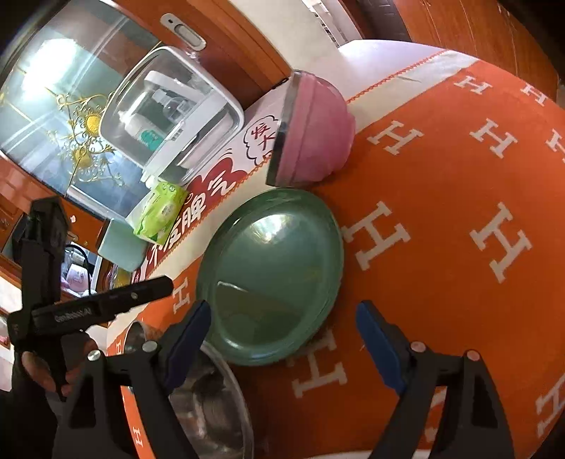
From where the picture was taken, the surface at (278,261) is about 20.5 cm away.
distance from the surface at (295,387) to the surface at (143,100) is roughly 56.4 cm
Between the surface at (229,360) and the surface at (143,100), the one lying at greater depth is the surface at (143,100).
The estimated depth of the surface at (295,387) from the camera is 14.5 cm.
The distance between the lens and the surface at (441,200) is 13.8 cm.
